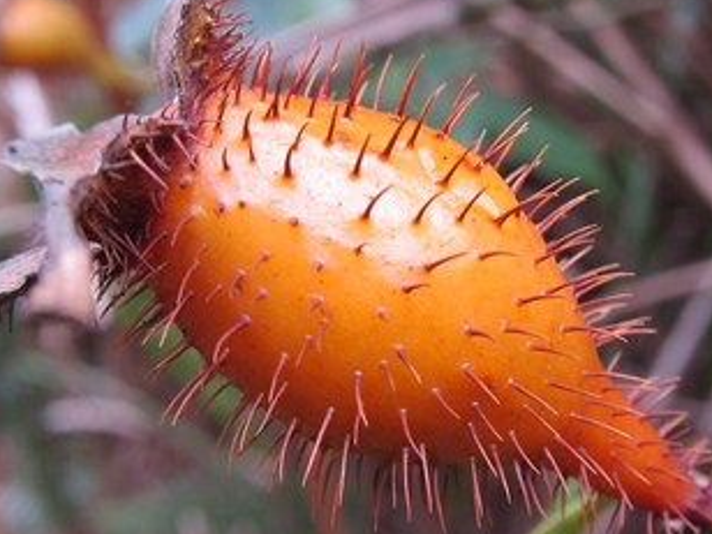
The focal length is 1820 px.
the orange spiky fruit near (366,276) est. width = 2 centimetres
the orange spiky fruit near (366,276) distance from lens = 9 centimetres
